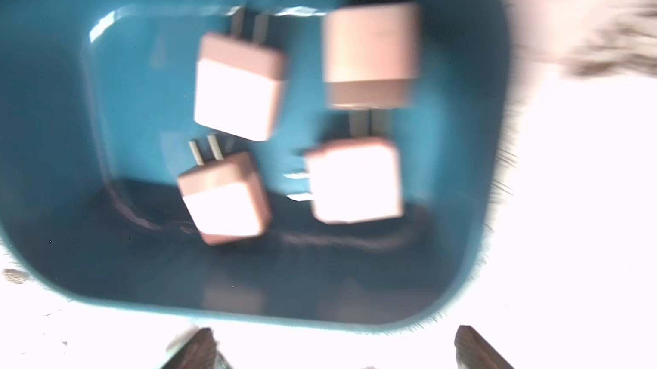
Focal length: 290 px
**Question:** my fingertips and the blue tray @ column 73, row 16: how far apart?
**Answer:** The fingertips are 21.5 cm from the blue tray @ column 73, row 16.

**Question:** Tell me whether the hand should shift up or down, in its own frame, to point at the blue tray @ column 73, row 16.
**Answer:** In the tool frame, pointing straight at the blue tray @ column 73, row 16 requires the gripper to move up.

